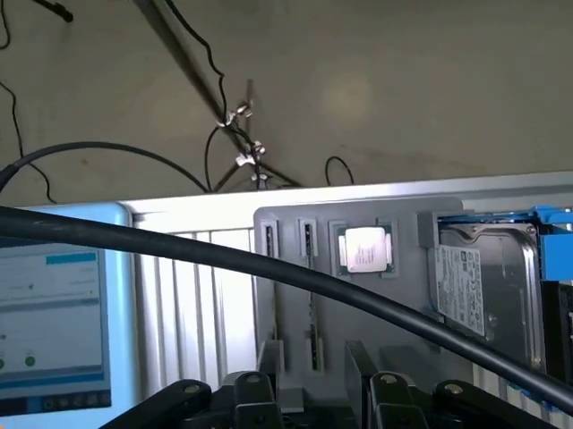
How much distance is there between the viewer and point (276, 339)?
0.34 metres

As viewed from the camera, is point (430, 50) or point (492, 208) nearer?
point (492, 208)

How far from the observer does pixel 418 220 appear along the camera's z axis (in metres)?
0.34

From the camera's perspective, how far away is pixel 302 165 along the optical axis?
121.8cm

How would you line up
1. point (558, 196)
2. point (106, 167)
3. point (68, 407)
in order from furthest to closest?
point (106, 167), point (558, 196), point (68, 407)

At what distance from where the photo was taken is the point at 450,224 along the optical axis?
0.978 ft

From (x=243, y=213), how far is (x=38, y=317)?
213 mm

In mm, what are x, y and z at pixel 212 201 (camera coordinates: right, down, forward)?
(-74, -17, 358)

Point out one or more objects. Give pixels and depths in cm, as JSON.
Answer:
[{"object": "gray tray", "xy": [286, 232], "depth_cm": 34.7}]

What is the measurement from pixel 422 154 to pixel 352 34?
495mm

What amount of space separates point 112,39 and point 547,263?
1.48 metres

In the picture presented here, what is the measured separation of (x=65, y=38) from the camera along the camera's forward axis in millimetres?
1260

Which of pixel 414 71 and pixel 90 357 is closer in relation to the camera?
pixel 90 357

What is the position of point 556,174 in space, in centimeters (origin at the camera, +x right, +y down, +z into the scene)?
(27.6, -4.5, 35.5)

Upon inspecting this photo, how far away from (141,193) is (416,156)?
3.167ft

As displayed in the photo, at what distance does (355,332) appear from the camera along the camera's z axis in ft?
1.13

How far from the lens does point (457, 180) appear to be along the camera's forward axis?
14.01 inches

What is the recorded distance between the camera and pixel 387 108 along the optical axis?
1.24 metres
